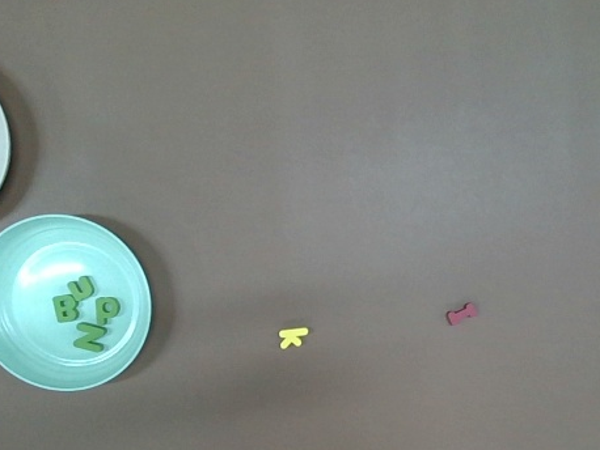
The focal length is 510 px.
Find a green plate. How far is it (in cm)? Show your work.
Position in the image: (60, 302)
Endpoints: (60, 215), (60, 390)
Span in the image = 390 − 215 = 175 px
Physical span ≈ 19.8 cm
Distance from the camera = focal length × physical span / span in the image = 510 × 19.8 / 175 = 57.7 cm
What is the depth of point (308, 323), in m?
0.596
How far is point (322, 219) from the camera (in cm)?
58.0
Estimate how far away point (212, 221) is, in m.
0.577
